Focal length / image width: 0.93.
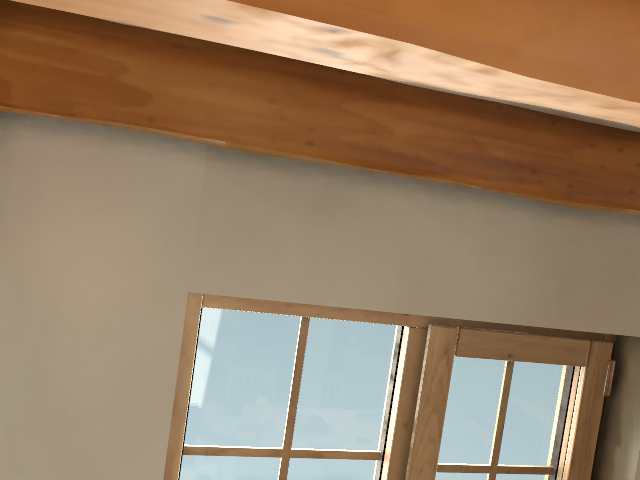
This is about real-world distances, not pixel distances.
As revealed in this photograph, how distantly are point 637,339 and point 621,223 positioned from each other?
0.284m

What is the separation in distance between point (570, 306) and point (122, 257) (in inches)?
33.53

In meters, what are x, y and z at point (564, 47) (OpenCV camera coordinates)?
(0.115, -0.090, 0.280)

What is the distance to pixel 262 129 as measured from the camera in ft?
2.936

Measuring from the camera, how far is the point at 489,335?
1.247 meters

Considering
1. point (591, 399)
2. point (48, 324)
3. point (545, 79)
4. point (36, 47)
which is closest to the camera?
point (545, 79)

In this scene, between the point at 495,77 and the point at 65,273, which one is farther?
the point at 65,273

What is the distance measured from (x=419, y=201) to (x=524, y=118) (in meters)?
0.226

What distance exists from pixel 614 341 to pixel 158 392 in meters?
1.009

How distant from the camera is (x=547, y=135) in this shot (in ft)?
3.356

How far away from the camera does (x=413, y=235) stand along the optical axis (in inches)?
42.63

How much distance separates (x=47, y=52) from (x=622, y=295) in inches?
44.38

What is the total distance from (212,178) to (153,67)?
0.206 metres

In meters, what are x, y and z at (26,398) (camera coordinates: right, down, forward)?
(-0.461, 0.249, 0.936)

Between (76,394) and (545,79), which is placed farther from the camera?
(76,394)

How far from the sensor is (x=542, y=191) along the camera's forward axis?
1.027 meters

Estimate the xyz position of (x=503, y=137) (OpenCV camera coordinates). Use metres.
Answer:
(0.308, -0.172, 1.000)

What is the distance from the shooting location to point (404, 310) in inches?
42.94

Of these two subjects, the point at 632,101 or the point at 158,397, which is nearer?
the point at 632,101

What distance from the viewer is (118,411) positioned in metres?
0.974

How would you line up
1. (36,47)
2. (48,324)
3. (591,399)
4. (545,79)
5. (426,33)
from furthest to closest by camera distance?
(591,399)
(48,324)
(36,47)
(545,79)
(426,33)

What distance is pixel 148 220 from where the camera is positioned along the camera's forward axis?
96.1 cm

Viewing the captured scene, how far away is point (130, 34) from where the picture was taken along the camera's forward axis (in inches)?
32.99
